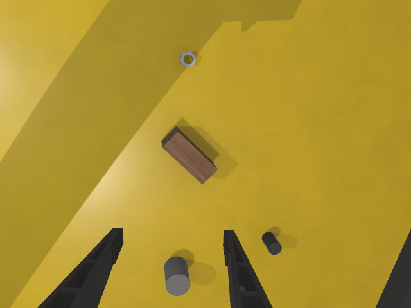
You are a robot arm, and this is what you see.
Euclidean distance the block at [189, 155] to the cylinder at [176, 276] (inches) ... 6
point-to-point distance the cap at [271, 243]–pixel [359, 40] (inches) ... 11
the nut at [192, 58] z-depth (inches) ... 16
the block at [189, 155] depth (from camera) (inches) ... 16
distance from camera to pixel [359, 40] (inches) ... 17
